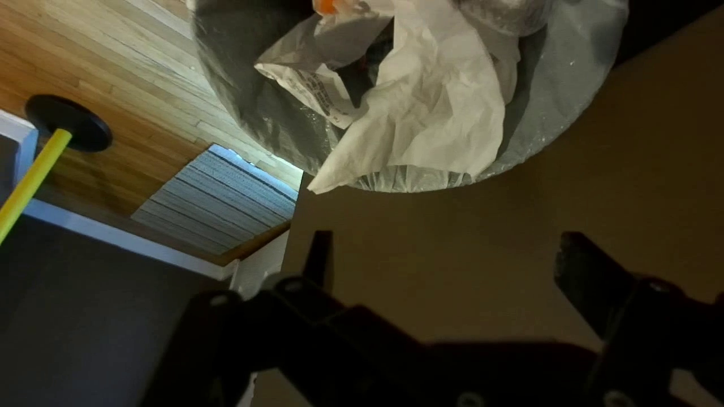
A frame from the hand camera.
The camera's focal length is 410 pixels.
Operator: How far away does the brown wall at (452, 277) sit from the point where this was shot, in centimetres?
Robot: 63.2
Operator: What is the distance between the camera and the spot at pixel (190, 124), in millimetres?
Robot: 1924
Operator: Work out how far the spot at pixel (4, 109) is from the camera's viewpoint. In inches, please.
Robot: 76.3
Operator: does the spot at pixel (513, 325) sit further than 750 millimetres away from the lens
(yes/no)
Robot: no
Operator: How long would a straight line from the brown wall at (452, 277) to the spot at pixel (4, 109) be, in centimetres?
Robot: 230.4
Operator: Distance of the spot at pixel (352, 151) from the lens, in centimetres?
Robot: 34.0
